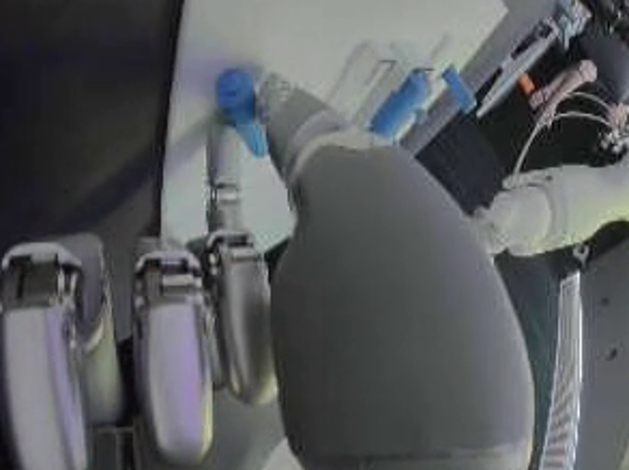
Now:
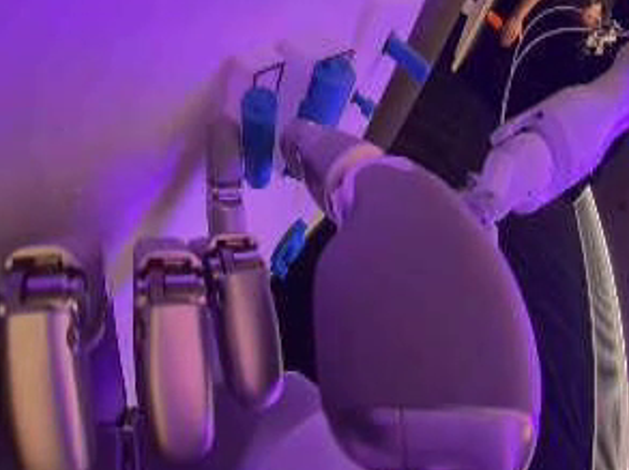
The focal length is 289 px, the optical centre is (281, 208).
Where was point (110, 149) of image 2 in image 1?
[286, 65]
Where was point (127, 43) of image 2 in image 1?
[330, 3]
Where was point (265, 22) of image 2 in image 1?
[390, 27]
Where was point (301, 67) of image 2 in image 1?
[403, 67]
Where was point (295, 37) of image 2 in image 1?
[399, 44]
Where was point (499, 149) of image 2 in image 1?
[508, 193]
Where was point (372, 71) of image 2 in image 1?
[427, 89]
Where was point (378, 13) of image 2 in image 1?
[447, 47]
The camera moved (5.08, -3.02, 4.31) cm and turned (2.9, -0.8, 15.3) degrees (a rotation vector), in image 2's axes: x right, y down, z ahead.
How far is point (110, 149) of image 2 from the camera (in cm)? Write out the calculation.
Match in image 1: (286, 65)
Lens distortion: too large to triangulate
Estimated depth ≈ 9.1 cm
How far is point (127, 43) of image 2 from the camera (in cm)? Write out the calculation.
Match in image 1: (330, 3)
Lens distortion: too large to triangulate
Estimated depth ≈ 7.5 cm
